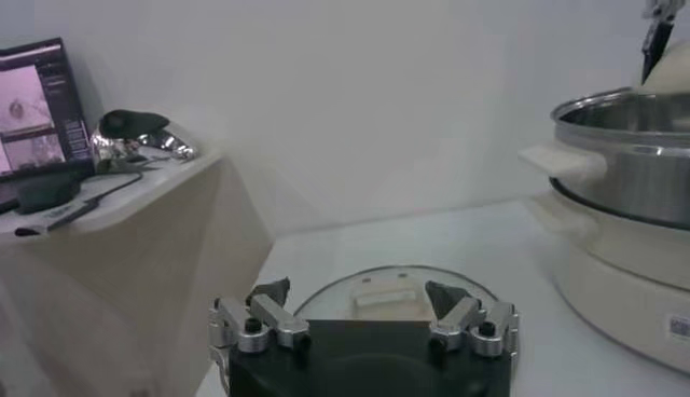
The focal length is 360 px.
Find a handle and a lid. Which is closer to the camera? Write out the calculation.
Handle: pixel (564, 162), depth ≈ 32.2 cm
Lid: pixel (380, 293), depth ≈ 42.1 cm
Compare the depths: 32.2 < 42.1
Closer to the camera: handle
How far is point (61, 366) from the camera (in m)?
0.976
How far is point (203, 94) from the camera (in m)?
0.684
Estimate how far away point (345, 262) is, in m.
0.609
